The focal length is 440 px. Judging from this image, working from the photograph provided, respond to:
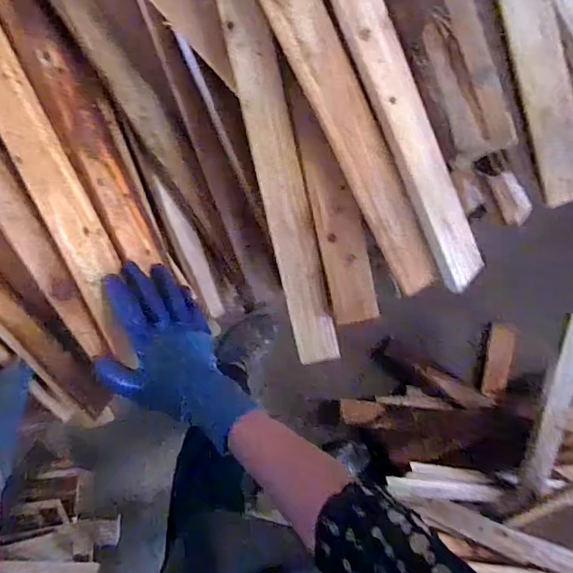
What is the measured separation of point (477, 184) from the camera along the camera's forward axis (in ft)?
1.839

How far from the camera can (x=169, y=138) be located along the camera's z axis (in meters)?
0.519

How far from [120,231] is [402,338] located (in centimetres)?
74.5

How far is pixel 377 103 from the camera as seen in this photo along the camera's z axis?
44.3 cm

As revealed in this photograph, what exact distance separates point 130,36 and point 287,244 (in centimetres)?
31.9

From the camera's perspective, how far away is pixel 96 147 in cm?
47.5

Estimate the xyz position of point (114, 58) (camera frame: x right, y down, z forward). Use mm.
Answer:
(-207, -276, 480)

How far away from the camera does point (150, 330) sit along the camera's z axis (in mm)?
459

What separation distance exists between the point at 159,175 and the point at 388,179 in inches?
11.12

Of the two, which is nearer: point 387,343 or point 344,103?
point 344,103

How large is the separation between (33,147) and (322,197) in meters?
0.323

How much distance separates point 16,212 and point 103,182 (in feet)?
0.322

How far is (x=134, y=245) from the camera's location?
49.5 cm

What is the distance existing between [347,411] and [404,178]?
672 mm

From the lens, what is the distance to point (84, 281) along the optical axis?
1.508 feet

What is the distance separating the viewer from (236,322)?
955 mm

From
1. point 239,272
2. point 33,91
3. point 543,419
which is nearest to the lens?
point 33,91

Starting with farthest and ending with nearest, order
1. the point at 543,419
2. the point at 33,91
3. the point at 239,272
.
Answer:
the point at 543,419, the point at 239,272, the point at 33,91

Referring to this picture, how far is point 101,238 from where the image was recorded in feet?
1.535

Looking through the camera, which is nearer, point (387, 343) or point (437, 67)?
point (437, 67)

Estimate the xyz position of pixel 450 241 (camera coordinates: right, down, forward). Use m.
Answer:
(0.184, -0.055, 0.523)

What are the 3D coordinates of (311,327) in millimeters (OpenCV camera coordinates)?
(29, 47, 572)
